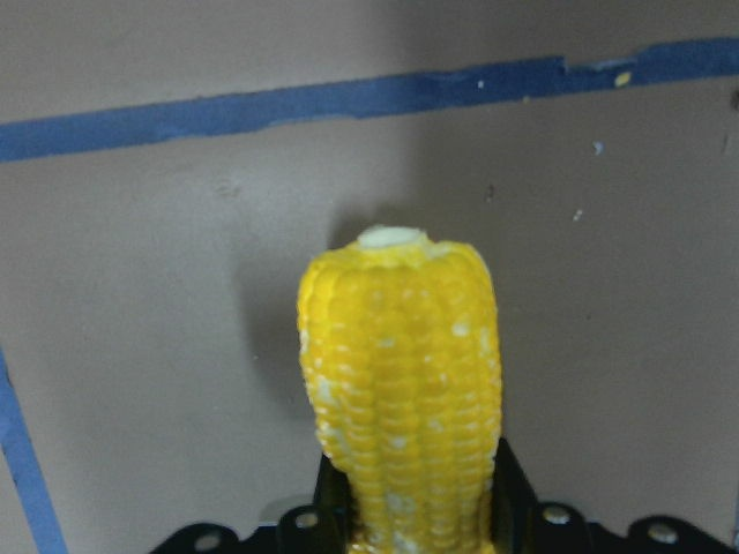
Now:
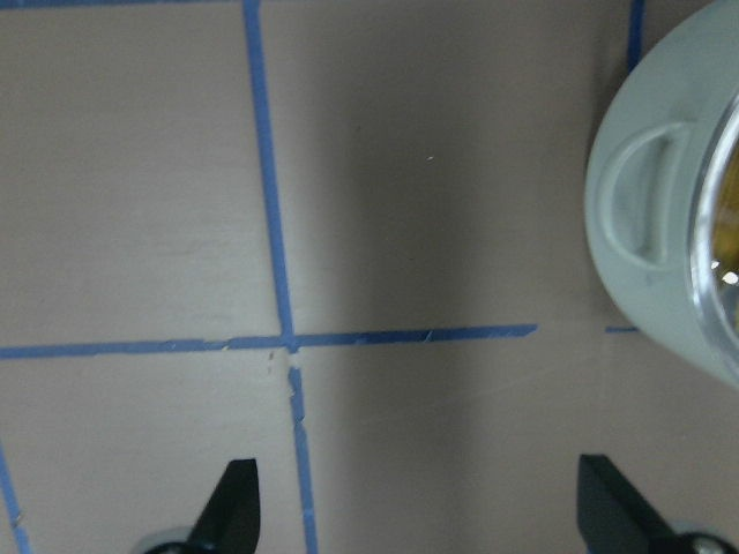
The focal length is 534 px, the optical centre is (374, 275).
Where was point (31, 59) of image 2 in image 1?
out of view
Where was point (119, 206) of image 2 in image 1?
out of view
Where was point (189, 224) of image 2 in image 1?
out of view
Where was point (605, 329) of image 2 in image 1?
out of view
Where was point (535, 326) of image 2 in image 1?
out of view
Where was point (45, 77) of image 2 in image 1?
out of view
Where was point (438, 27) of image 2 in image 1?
out of view
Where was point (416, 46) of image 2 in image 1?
out of view
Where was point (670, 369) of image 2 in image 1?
out of view
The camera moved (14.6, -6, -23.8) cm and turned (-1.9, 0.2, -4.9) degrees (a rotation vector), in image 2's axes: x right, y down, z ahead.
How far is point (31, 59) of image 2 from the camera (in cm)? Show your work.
In image 1: out of view, so can't triangulate
Depth ≈ 34.7 cm
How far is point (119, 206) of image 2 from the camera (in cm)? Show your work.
In image 1: out of view, so can't triangulate
Depth ≈ 37.3 cm
